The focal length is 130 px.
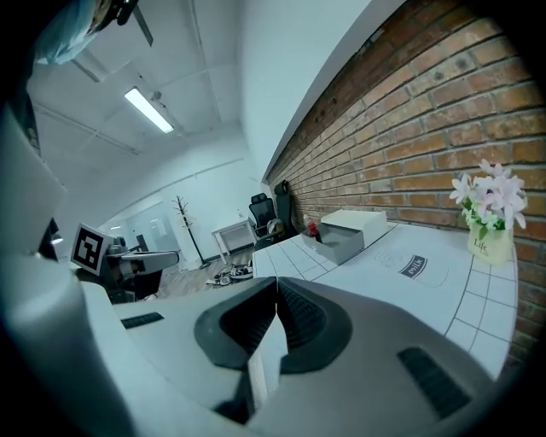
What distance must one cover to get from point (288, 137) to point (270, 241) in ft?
4.180

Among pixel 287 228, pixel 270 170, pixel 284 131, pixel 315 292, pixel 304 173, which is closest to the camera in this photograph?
pixel 315 292

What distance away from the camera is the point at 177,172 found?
8.807 feet

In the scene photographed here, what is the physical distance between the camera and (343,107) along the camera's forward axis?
462 mm

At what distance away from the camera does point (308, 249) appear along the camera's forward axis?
0.508m

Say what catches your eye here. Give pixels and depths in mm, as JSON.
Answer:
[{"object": "box", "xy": [350, 232], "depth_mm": 441}]

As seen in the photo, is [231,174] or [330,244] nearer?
[330,244]

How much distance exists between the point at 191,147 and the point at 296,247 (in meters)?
3.580

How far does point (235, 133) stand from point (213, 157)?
0.800 metres

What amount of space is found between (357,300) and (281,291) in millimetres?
57

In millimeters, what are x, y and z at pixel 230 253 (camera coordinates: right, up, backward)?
(-1127, -946, -3046)

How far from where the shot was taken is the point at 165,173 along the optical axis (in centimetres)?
263.5

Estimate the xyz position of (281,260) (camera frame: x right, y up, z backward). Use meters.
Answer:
(0.020, -0.181, -0.494)

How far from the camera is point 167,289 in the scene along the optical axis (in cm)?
201.3

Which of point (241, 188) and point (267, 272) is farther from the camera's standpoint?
point (241, 188)

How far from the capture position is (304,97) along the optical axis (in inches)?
19.77

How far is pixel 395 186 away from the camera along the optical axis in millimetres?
391

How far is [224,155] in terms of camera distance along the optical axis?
9.319ft
